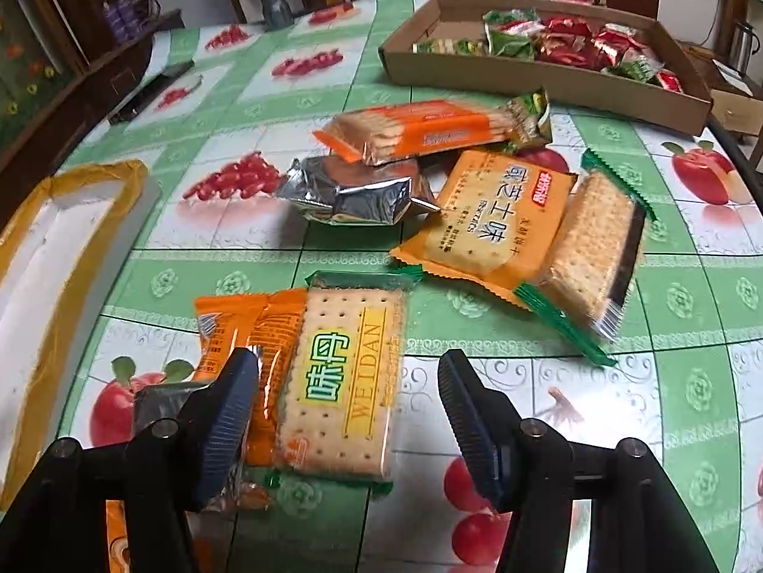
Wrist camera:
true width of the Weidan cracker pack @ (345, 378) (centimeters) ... 4.5
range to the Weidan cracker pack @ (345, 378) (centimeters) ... 14.4
